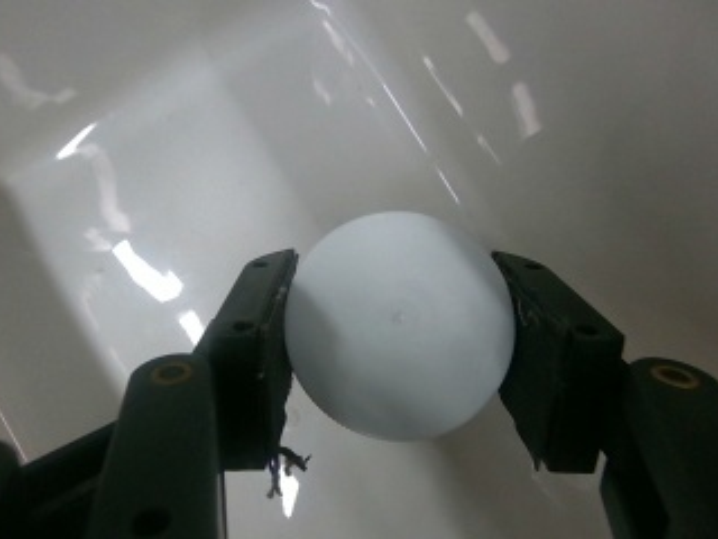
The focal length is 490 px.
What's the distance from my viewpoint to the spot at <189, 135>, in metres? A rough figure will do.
0.15 m.
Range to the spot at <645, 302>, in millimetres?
145 mm.
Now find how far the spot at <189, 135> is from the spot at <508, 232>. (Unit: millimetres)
100 mm.
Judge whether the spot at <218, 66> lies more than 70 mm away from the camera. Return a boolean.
True
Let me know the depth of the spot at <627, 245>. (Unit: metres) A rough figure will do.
0.15 m.
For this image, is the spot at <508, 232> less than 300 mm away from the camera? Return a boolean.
True
